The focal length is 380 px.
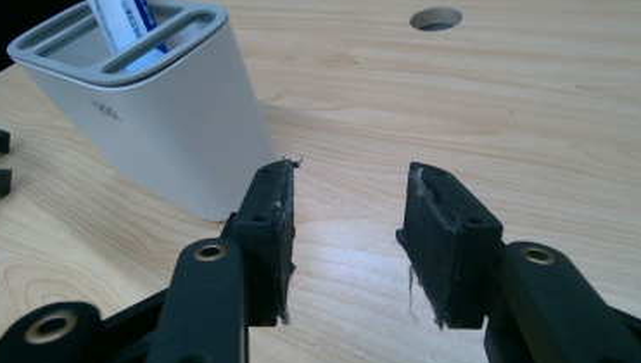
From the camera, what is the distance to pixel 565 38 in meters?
0.307

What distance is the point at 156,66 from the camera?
164mm

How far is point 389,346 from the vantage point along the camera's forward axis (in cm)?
17.9

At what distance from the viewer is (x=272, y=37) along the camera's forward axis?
1.356 ft

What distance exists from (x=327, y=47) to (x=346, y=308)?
268mm

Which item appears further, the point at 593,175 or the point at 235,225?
the point at 593,175

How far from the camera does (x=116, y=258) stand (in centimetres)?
25.0

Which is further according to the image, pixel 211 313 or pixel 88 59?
pixel 88 59

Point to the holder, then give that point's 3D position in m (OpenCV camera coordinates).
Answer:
(156, 113), at (-0.078, -0.032, 0.178)

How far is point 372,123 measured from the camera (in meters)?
0.286

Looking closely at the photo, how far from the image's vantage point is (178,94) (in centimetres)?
17.8

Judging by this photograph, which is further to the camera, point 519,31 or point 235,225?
point 519,31

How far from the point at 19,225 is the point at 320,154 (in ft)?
0.799

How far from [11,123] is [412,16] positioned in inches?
17.45

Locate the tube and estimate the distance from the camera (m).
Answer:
[120, 11], 0.207 m

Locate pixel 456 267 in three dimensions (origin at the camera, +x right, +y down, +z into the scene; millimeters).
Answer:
(28, 17, 76)

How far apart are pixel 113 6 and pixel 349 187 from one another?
174 millimetres

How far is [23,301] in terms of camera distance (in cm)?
24.2

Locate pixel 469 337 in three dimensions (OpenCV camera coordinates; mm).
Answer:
(69, 73, 174)
